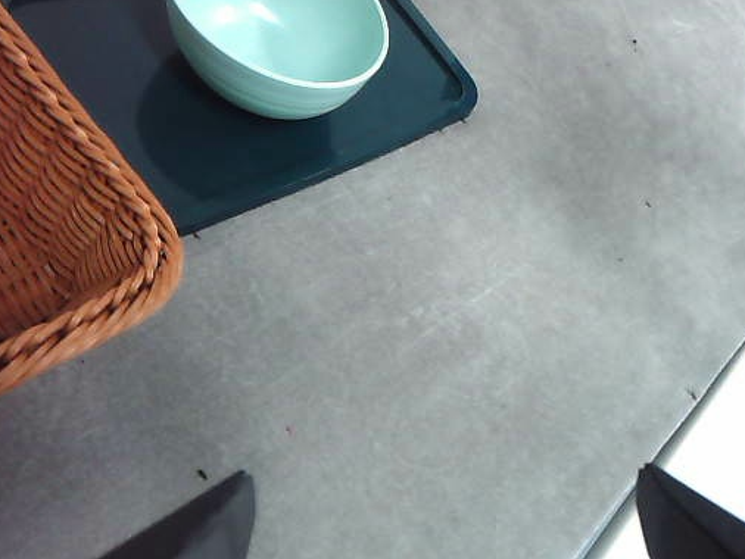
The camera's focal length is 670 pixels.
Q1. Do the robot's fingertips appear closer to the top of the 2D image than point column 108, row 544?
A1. Yes.

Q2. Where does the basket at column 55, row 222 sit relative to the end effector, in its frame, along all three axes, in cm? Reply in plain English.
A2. Approximately 16.7 cm left, 1.3 cm up and 17.5 cm forward.

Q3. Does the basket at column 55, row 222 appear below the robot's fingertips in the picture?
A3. No.

